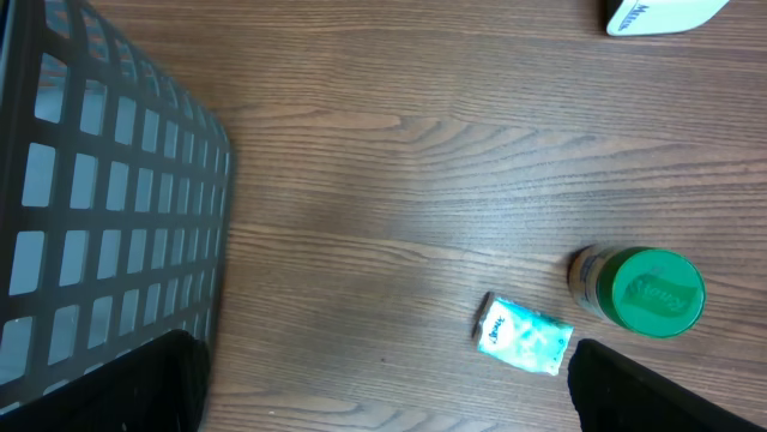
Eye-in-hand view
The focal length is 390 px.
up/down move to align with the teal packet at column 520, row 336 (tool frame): down by 17.3 centimetres
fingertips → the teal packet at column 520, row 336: 28.5 centimetres
